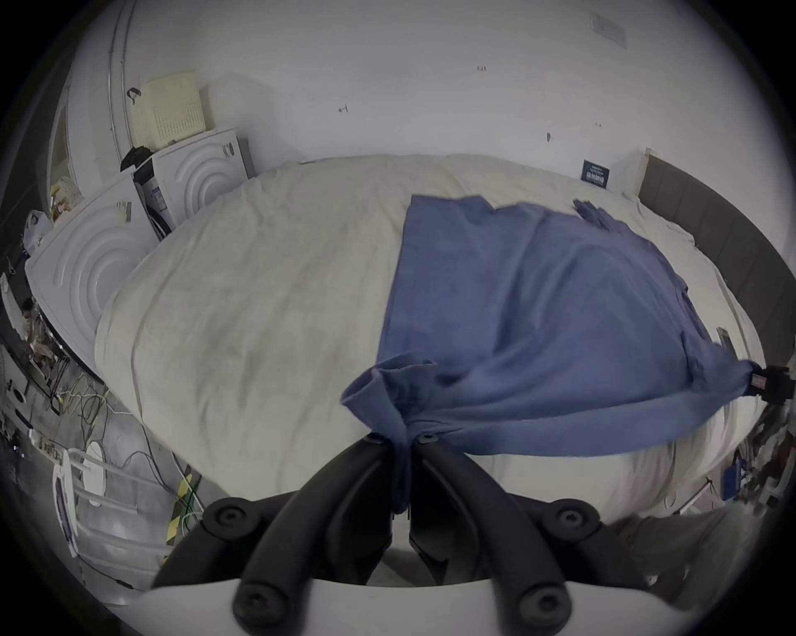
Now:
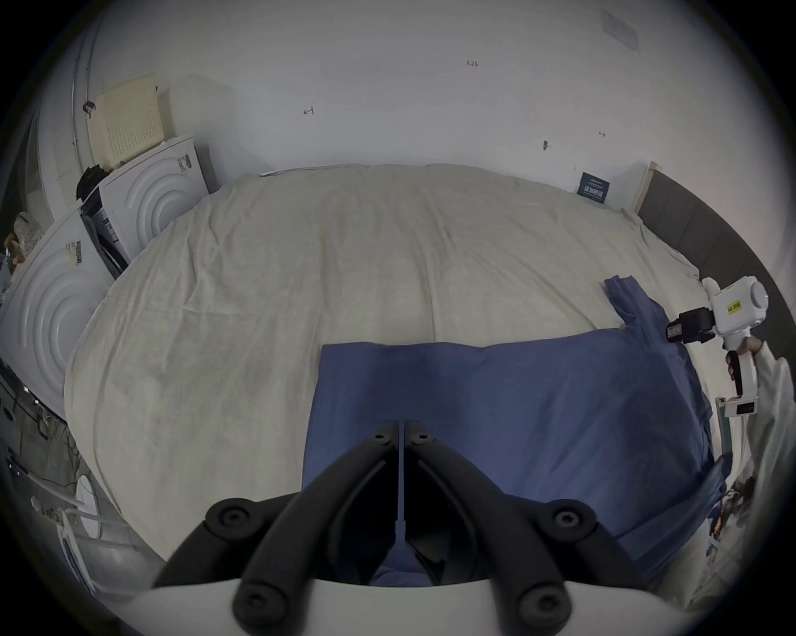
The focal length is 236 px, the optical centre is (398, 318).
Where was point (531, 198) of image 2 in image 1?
[534, 177]
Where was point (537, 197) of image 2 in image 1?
[540, 177]
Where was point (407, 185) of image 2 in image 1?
[431, 165]
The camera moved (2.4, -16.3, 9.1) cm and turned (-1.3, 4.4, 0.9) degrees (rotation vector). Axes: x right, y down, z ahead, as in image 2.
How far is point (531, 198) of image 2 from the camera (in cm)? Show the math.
Same point in image 1: (534, 177)
Lens distortion: too large to triangulate
Estimated depth ~ 57.6 cm
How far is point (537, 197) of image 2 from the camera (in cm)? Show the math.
Same point in image 1: (540, 177)
Lens distortion: too large to triangulate
Estimated depth ~ 60.1 cm
